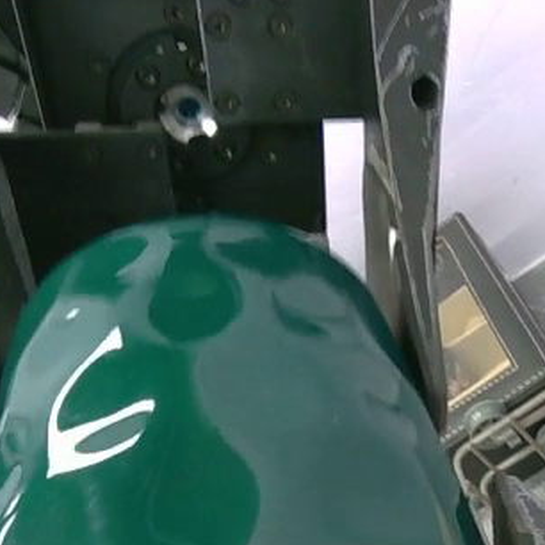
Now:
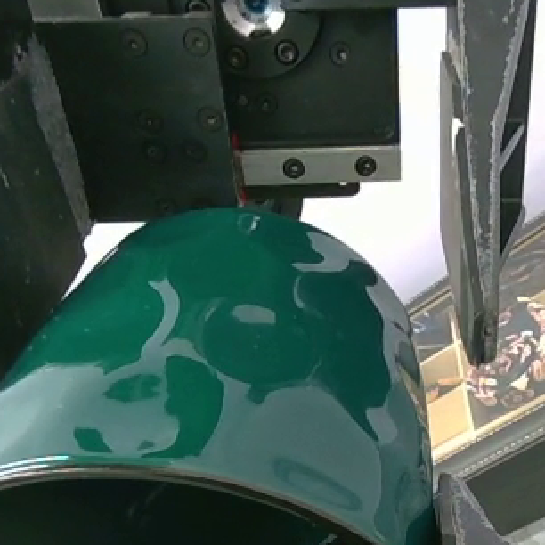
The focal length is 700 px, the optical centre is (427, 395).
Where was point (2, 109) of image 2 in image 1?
moved
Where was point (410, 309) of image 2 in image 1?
hidden
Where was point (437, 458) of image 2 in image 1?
hidden
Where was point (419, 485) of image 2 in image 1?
on the gripper
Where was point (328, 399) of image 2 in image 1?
moved
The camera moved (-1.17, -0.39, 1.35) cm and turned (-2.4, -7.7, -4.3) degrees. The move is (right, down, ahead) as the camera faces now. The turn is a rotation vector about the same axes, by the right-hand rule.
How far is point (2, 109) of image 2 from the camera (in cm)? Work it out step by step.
Same point in image 1: it moved, so can't triangulate
Estimated depth: about 13.4 cm
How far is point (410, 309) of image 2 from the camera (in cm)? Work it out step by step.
Same point in image 1: hidden, so can't triangulate
Estimated depth: about 67.6 cm
